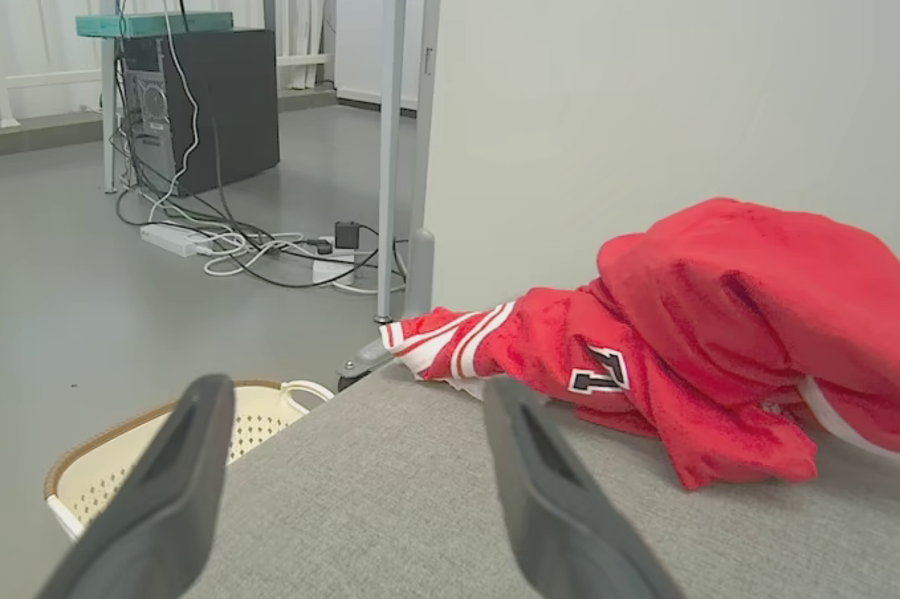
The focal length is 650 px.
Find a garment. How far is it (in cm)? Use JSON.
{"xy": [725, 330], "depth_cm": 28.8}
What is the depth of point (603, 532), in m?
0.07
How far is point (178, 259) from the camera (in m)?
1.59
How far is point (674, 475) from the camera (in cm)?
31.7
